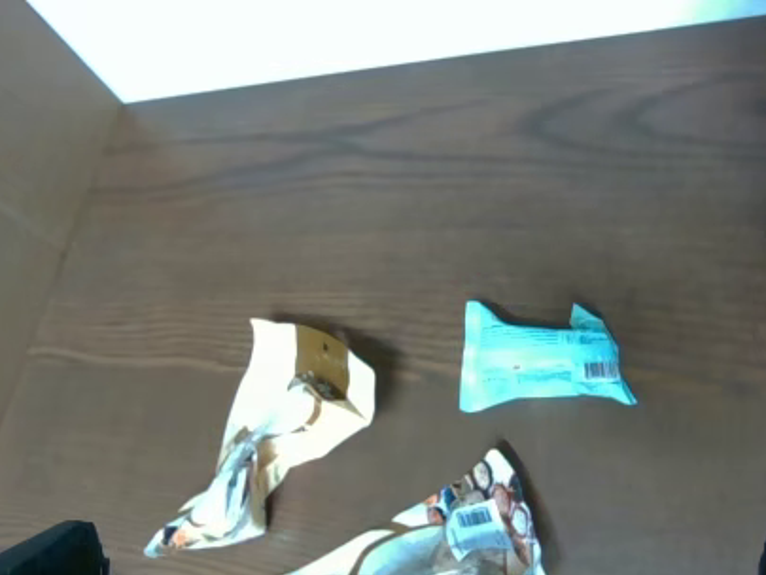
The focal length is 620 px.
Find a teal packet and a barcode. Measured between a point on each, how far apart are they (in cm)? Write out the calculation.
Teal packet: pixel (526, 362), depth ≈ 44.2 cm
Barcode: pixel (602, 369), depth ≈ 42.7 cm
Gap in the image plane ≈ 5.0 cm
Depth gap = 44.2 - 42.7 = 1.5 cm
Total distance = √(gap in the image plane² + depth gap²) = √(5.0² + 1.5²) = 5.2 cm
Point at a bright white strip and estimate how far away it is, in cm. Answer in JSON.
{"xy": [165, 48], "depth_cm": 69.5}
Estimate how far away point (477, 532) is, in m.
0.43
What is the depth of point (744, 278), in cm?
45.4
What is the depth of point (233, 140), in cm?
69.1
